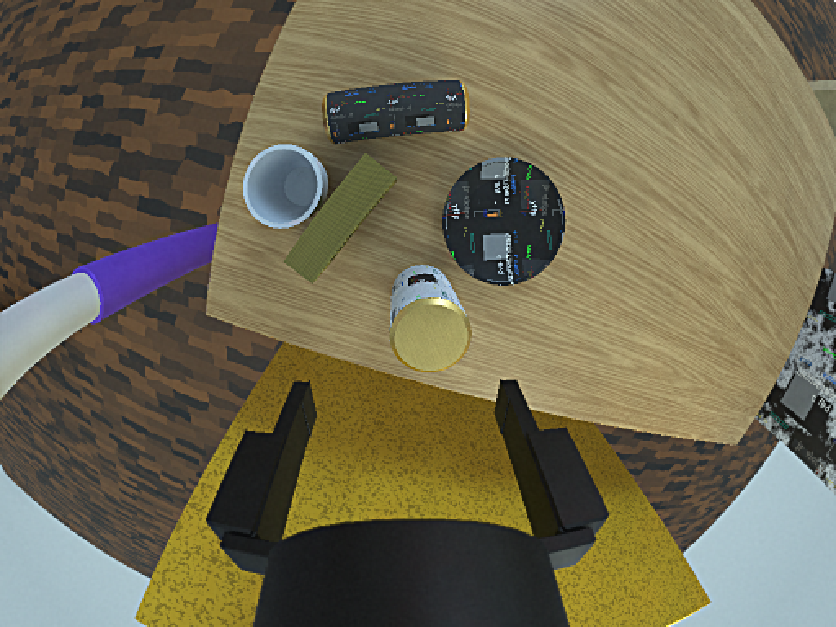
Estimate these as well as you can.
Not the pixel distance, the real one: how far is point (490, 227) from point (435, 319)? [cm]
Approx. 15.0 cm.

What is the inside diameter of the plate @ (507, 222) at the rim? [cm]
Approx. 13.3 cm.

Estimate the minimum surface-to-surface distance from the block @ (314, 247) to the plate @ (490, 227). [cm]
Approx. 5.3 cm.

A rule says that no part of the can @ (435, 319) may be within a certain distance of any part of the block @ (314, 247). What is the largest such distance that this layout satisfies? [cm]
Approx. 6.6 cm.

